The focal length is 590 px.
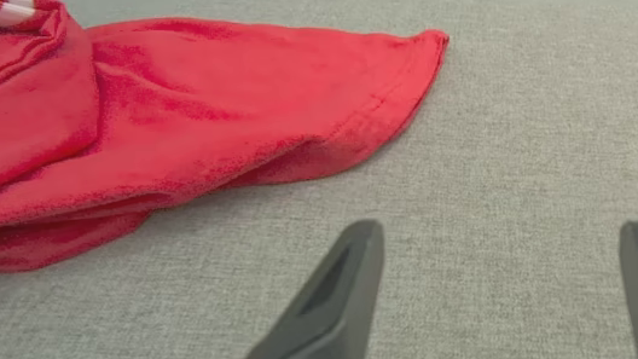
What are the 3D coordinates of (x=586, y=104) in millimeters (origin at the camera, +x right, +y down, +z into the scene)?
(122, -36, 255)

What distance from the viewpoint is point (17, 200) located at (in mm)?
204

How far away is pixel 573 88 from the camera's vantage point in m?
0.266

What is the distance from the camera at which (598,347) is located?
0.162 metres

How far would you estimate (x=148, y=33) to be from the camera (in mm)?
315

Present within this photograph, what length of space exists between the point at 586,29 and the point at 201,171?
0.774 ft

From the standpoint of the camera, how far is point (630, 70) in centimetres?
27.8

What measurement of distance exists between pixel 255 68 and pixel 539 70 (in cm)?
13.7

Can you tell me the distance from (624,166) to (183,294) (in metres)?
0.170

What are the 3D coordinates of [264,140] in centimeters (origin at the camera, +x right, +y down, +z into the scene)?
(-1.8, -1.3, 21.7)

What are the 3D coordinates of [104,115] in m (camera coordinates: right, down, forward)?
(-0.086, -0.026, 0.278)

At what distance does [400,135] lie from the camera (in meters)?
0.249

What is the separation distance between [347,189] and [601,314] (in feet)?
0.337

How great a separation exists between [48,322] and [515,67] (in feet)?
0.723

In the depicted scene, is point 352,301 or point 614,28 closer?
point 352,301

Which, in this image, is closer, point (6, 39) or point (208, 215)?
point (208, 215)

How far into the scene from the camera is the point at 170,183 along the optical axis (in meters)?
0.206

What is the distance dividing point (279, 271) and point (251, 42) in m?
0.151

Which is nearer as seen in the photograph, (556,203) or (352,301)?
(352,301)

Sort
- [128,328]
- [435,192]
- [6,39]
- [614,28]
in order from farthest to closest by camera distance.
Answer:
1. [614,28]
2. [6,39]
3. [435,192]
4. [128,328]

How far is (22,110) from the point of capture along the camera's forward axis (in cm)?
25.1

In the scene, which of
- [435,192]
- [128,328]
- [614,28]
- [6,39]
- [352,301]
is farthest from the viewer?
[614,28]

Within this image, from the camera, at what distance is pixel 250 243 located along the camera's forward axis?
21.2 centimetres
